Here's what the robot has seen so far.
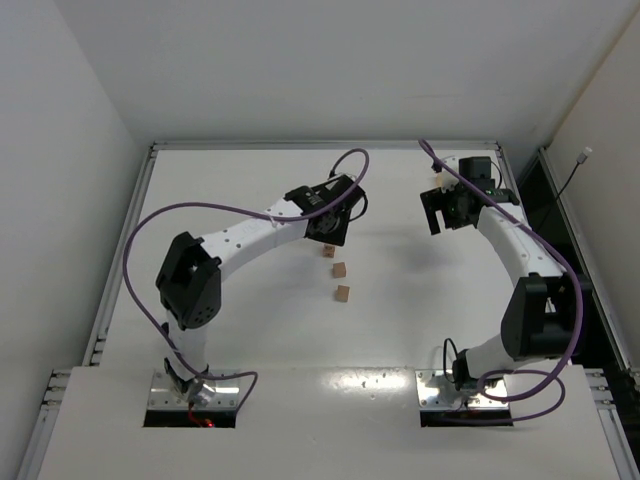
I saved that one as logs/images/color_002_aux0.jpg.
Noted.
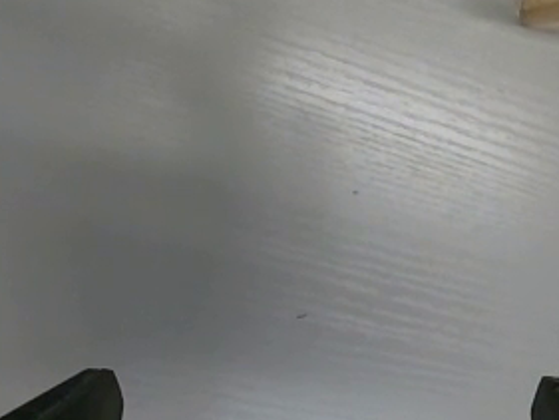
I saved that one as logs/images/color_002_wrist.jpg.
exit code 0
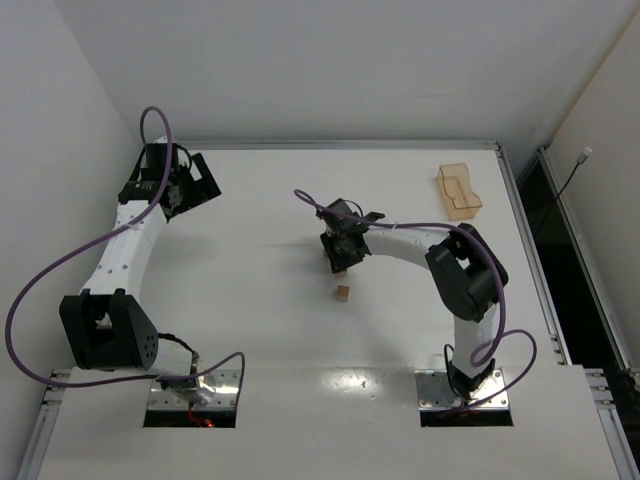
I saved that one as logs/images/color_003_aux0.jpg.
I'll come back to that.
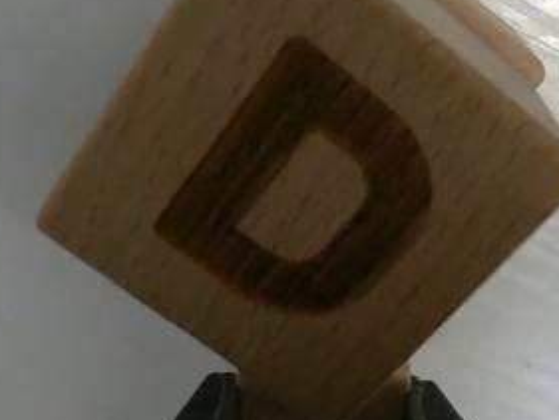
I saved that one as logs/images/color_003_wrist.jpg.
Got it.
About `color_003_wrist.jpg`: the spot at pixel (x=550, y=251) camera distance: 14.8cm
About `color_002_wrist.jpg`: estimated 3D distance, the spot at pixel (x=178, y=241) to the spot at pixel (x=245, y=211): 2.5cm
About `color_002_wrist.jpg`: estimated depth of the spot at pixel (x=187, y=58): 26.3cm
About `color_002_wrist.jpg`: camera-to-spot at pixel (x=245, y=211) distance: 27.3cm
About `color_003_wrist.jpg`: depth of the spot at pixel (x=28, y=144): 15.3cm
